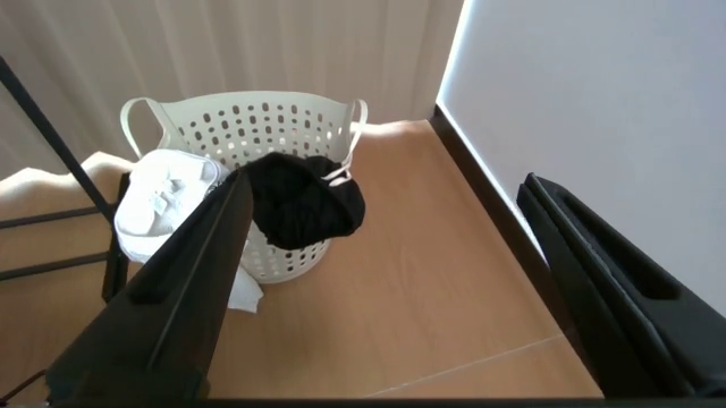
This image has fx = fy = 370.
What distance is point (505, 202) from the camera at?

Somewhere near 1035 millimeters.

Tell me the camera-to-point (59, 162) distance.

The camera is 1007 millimeters from point (59, 162).

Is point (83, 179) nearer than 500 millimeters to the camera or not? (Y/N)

N

